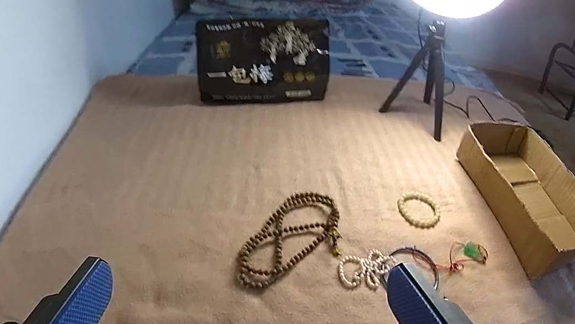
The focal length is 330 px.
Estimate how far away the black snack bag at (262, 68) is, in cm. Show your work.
Actual size ≈ 14.6 cm
Edge pixels: (262, 19), (263, 102)
Size in the image = √((263 - 262)² + (102 - 19)²) = 83 px
Distance = focal length · actual size / size in the image = 330 · 14.6 / 83 = 58.0 cm
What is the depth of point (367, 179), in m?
0.437
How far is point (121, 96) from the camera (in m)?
0.624
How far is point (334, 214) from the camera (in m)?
0.387
